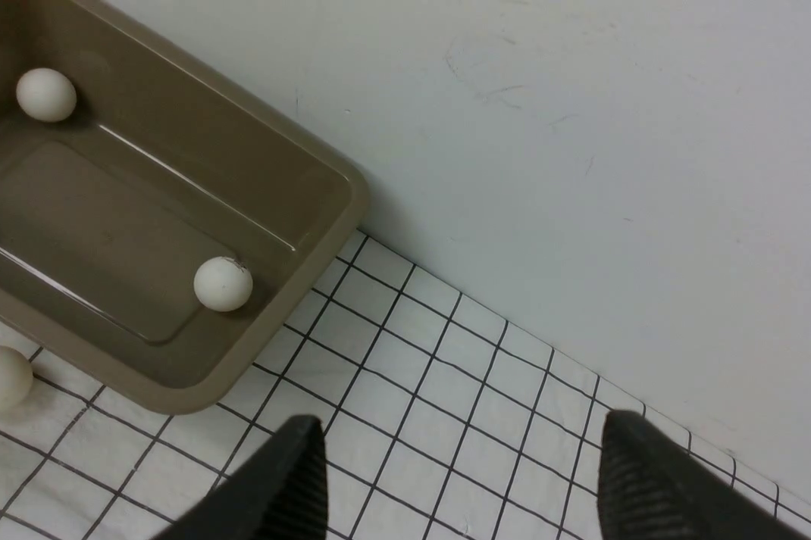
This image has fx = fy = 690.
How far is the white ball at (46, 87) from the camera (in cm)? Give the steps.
Real size ~ 3.9 cm
Edges: (46, 68), (46, 121)
Size in pixels = 121 - 68 = 53 px
Distance = focal length * real size / size in pixels = 690 * 3.9 / 53 = 50.8 cm
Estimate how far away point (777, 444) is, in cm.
57.8
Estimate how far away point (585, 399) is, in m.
0.59
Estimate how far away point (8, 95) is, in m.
0.51
